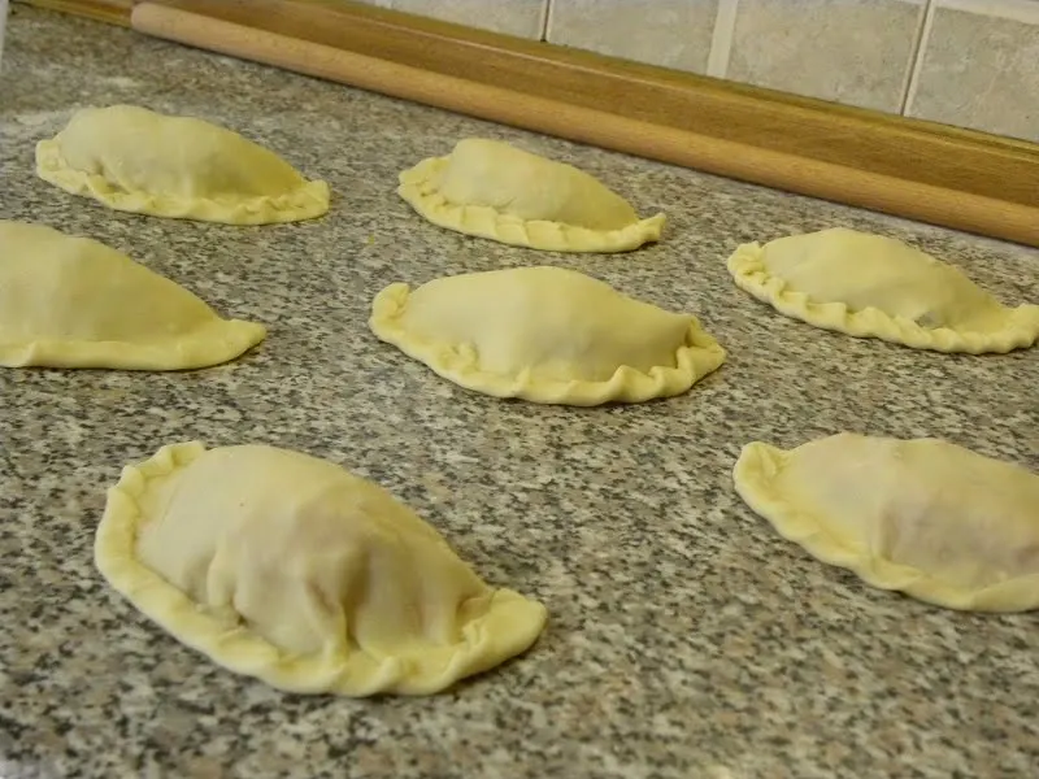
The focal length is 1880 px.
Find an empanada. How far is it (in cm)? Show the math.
Position in the image: (301, 574)
Edge pixels: (107, 508), (524, 648)
Span in the image = √((524 - 107)² + (648 - 508)²) = 440 px
True span ≈ 15.5 cm
Distance = focal length × true span / span in the image = 1880 × 15.5 / 440 = 66.2 cm
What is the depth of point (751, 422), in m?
0.841
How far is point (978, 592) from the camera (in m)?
0.718
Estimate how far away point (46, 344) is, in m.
0.805
